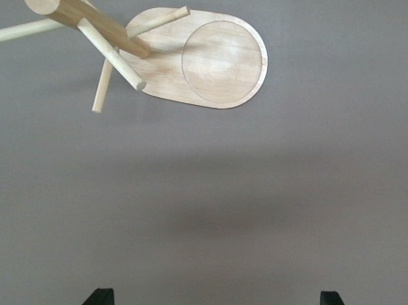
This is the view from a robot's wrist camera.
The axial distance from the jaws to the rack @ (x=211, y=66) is 36.0 centimetres.
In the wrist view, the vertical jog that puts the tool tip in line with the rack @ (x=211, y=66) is 17.4 centimetres up.
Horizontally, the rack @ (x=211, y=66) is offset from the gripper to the left.
